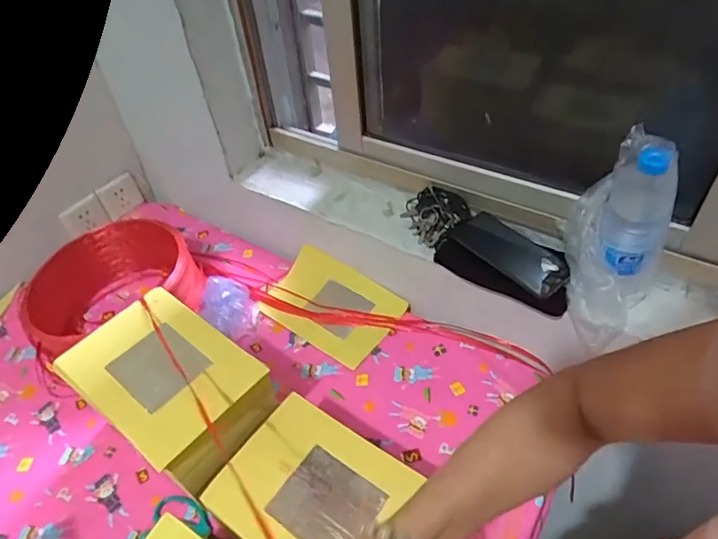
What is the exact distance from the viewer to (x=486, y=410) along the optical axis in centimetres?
72.5

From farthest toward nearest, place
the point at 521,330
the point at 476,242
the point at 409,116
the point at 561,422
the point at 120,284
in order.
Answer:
the point at 409,116 > the point at 120,284 > the point at 476,242 > the point at 521,330 > the point at 561,422

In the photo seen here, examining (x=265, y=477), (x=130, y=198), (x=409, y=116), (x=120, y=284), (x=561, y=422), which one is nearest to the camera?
(x=561, y=422)

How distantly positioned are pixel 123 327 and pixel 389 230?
0.422m

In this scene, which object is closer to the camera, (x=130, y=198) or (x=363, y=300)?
(x=363, y=300)

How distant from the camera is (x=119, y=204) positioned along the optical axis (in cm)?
109.5

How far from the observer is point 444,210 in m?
0.786

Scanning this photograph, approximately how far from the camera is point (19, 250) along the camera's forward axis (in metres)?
1.067

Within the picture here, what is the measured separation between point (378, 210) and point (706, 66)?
0.508 meters

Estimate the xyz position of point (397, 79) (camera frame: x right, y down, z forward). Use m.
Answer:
(0.097, -0.477, 1.256)

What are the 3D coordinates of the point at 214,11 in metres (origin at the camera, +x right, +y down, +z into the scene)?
(-0.238, -0.425, 0.826)

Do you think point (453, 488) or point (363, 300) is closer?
point (453, 488)

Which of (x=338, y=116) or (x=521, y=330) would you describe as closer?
(x=521, y=330)

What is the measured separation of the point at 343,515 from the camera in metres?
0.536

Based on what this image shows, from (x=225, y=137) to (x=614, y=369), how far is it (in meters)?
0.788

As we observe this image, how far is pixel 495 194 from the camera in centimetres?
75.5

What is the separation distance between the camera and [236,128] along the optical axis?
3.087ft

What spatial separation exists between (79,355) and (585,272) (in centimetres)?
65.3

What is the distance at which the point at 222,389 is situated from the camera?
59.2cm

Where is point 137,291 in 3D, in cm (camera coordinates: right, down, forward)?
(-42.6, 4.2, 96.3)

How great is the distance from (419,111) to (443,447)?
931 mm

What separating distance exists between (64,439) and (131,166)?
61.4 centimetres

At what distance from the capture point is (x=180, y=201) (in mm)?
1156
